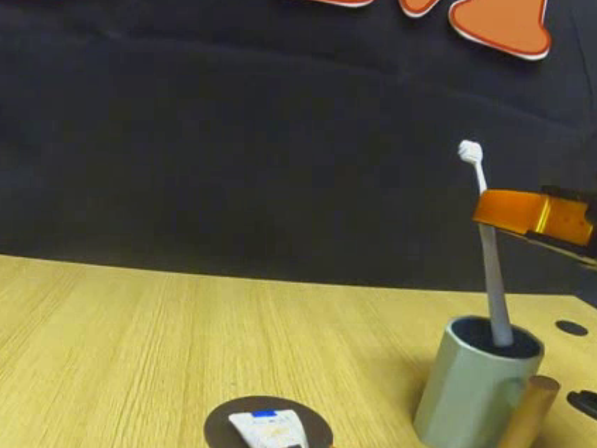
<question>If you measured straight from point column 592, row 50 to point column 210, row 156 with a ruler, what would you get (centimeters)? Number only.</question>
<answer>68.4</answer>
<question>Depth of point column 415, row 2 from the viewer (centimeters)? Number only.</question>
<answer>57.3</answer>
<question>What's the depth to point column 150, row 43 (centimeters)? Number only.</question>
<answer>56.6</answer>
